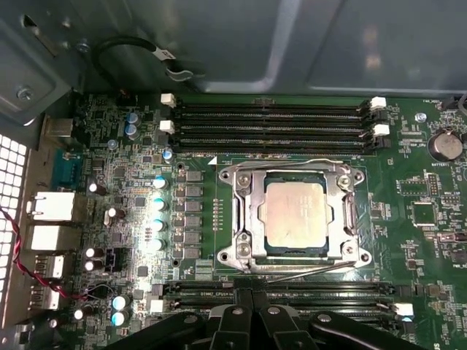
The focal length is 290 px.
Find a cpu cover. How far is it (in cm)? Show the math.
Pixel: (244, 214)
Edges: (232, 222), (356, 217)
Size in the image = sqrt((356 - 232)**2 + (222 - 217)**2) = 124 px
True size ~ 8.4 cm
Depth = focal length * true size / size in the image = 290 * 8.4 / 124 = 19.6 cm
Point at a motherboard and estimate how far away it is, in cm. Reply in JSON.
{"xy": [423, 241], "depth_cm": 19.6}
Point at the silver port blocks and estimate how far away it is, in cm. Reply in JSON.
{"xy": [51, 208], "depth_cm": 16.8}
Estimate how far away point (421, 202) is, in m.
0.202
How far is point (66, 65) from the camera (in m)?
0.158
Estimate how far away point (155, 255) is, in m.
0.192
